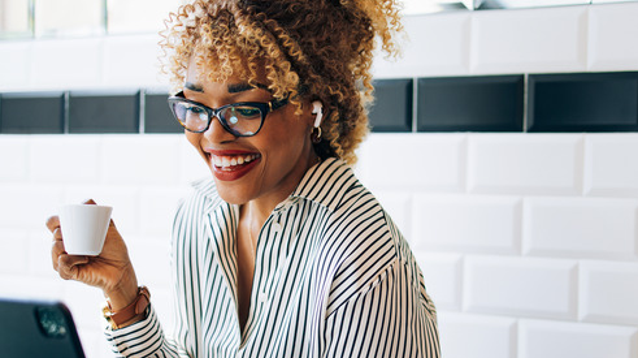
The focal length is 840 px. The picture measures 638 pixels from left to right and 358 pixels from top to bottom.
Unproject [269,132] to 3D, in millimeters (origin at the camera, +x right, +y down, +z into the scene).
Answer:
(-86, -82, 1479)

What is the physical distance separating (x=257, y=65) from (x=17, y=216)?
157 cm

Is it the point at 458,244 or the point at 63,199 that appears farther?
the point at 63,199

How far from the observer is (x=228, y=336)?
60.5 inches

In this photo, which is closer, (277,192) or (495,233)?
(277,192)

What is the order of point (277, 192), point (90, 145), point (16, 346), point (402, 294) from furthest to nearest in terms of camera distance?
point (90, 145) > point (277, 192) > point (402, 294) > point (16, 346)

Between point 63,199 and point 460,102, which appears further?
point 63,199

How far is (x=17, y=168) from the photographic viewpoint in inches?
108

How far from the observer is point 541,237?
1925 mm

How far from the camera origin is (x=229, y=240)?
1.61m

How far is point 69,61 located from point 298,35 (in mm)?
1357

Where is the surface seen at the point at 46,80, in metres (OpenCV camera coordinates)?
(-0.85, -0.31, 2.68)

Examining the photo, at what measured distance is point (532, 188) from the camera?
6.37 ft

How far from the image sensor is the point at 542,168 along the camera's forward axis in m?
1.93

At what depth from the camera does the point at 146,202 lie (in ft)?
8.19

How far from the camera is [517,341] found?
6.41 feet

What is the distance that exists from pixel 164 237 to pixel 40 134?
1.86ft

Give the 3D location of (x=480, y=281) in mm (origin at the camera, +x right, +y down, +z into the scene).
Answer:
(389, 248, 1995)

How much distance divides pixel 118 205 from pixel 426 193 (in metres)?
0.99

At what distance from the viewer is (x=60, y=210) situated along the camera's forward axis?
130 cm

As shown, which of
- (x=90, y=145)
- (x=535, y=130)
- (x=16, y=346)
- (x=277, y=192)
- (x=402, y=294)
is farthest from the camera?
(x=90, y=145)

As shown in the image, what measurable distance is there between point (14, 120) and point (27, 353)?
2.08m

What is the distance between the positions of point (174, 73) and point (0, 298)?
899 mm
